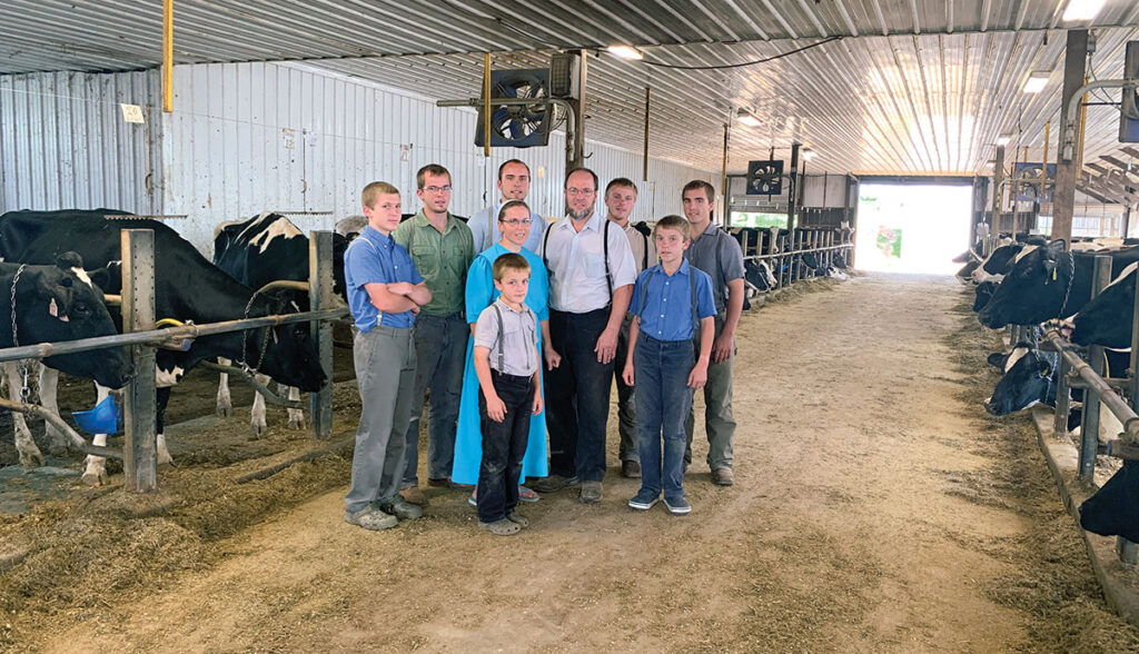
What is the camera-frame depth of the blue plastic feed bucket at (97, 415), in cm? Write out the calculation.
Edge pixels: (71, 415), (120, 415)
True span across the view: about 29.9 cm
Apparent span = 120 - 71 = 49 px
Focal length: about 850 px
Depth = focal length * true span / apparent span = 850 * 29.9 / 49 = 518.7 cm
